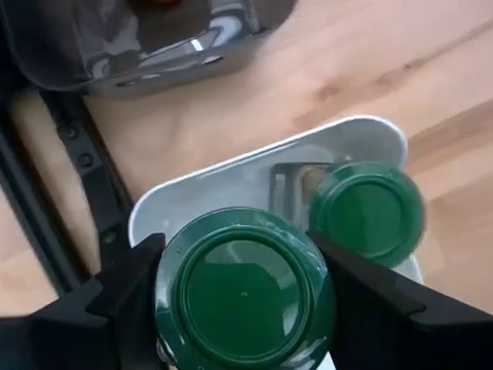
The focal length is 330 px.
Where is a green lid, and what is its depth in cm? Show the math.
Position in the image: (366, 206)
Edges: (319, 184), (422, 231)
Apparent size = √((422 − 319)² + (231 − 184)²) = 113 px
Real size ≈ 4.3 cm
Depth = focal length × real size / apparent size = 330 × 4.3 / 113 = 12.6 cm
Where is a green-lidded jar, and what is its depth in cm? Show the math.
Position in the image: (244, 301)
Edges: (155, 289), (332, 287)
Apparent size = √((332 − 155)² + (289 − 287)²) = 177 px
Real size ≈ 4.1 cm
Depth = focal length × real size / apparent size = 330 × 4.1 / 177 = 7.6 cm
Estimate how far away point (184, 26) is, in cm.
23.3
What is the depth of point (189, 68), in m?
0.179
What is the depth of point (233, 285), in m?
0.076
